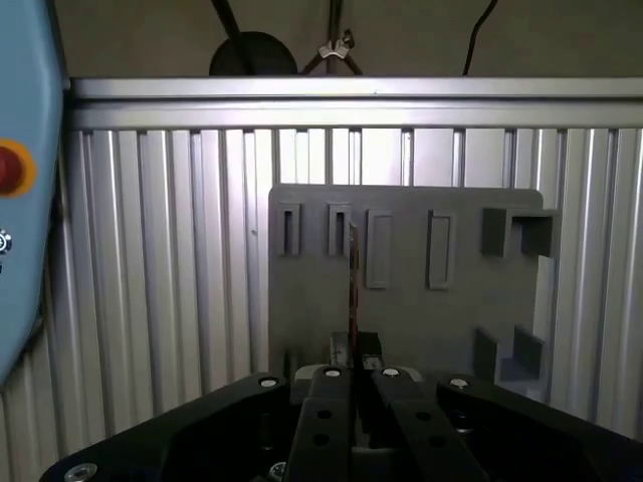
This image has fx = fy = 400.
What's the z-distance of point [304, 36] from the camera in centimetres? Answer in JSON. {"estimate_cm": 104.2}
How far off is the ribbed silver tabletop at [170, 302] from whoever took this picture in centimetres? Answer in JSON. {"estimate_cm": 30.8}
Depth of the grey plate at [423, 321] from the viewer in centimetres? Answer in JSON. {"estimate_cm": 30.4}
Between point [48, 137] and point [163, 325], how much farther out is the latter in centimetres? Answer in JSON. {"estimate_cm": 5.6}
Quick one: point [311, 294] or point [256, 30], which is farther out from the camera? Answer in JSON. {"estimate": "point [256, 30]"}
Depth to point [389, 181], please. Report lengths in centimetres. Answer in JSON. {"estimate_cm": 29.9}
